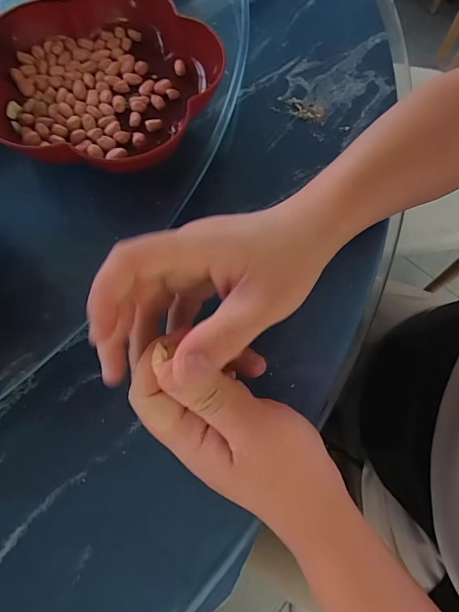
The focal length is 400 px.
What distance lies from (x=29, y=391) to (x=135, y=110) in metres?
0.225

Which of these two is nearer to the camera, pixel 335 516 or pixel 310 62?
pixel 335 516

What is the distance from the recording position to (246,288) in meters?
0.204

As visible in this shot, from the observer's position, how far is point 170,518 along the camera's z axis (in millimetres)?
276

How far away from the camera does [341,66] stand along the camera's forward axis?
39.2cm

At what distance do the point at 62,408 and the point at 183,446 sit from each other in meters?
0.123

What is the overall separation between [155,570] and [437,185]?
13.10 inches

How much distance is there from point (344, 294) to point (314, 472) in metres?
0.146

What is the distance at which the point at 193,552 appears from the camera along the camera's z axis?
0.271m

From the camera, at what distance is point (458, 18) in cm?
109.9

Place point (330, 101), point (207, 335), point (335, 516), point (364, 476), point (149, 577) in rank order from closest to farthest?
1. point (207, 335)
2. point (335, 516)
3. point (149, 577)
4. point (330, 101)
5. point (364, 476)

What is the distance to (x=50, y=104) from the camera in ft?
1.010

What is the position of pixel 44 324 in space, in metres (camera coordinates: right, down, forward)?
(-0.137, 0.011, 0.309)

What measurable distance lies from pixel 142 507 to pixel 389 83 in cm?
43.5

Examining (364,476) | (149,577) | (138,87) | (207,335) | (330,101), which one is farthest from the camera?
(364,476)

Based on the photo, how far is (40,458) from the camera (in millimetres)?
284

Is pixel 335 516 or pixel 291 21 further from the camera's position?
pixel 291 21

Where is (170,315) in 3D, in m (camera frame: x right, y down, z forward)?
(-0.037, 0.004, 0.261)

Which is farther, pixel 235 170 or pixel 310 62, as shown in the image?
pixel 310 62

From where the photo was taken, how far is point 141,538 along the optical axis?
27.3cm

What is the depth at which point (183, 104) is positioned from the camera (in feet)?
1.054

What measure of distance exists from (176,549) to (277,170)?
29.5 cm

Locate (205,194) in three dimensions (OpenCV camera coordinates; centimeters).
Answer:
(-2.0, -9.9, 34.1)
